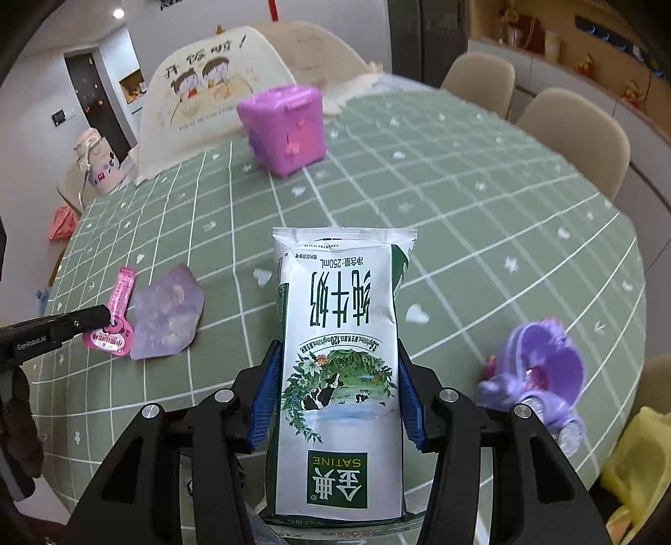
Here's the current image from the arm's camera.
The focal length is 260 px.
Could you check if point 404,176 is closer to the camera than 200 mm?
No.
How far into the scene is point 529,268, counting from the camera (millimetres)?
Roughly 174 mm.
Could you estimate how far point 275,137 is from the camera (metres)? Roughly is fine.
Roughly 0.23 m.
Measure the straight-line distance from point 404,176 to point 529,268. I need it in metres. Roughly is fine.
Roughly 0.16 m.
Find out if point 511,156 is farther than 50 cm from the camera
No.
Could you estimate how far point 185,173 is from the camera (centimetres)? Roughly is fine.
Roughly 33 cm.
